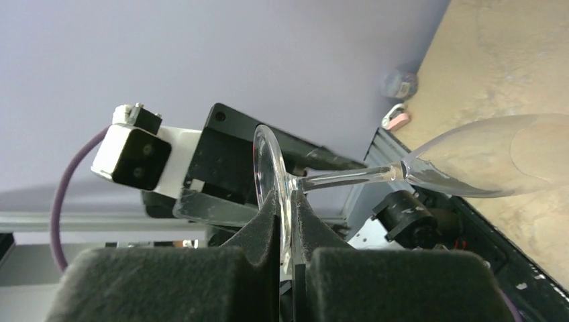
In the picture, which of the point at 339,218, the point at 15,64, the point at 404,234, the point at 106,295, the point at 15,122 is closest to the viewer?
the point at 106,295

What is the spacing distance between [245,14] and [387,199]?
398 millimetres

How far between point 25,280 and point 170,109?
2767 mm

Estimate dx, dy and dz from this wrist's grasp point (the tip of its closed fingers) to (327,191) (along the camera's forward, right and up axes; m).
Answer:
(0.652, 0.105, -0.055)

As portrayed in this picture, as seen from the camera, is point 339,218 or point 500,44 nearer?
point 500,44

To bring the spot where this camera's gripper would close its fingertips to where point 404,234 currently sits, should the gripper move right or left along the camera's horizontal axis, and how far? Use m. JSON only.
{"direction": "right", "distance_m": 0.172}

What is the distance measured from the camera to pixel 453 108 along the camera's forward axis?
530mm

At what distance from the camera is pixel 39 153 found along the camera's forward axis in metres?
0.56

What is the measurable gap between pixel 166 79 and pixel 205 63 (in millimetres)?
77

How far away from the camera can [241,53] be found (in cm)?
54.0

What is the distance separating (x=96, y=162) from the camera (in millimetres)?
208

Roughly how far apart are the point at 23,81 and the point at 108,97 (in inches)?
4.88

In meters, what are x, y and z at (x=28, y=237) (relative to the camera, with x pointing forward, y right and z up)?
(0.714, -0.649, -0.177)

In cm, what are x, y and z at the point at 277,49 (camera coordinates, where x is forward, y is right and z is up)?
(55.2, -2.4, 22.0)

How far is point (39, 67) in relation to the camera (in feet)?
1.56

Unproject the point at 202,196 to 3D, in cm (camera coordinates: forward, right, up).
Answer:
(21.4, -6.4, -2.2)

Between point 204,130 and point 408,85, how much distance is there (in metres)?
0.52

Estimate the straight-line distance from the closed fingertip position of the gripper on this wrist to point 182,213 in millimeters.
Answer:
98

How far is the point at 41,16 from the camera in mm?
439

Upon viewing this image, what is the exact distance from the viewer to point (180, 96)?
0.56 m

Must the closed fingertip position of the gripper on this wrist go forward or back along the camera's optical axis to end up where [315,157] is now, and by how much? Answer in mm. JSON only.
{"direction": "forward", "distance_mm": 50}

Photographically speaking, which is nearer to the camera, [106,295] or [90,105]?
[106,295]

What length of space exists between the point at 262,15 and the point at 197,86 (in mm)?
176

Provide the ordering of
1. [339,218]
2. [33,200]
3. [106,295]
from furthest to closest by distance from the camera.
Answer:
[339,218], [33,200], [106,295]

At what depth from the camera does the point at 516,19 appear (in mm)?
435

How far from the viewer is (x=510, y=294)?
417 millimetres

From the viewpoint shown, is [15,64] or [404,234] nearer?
[404,234]
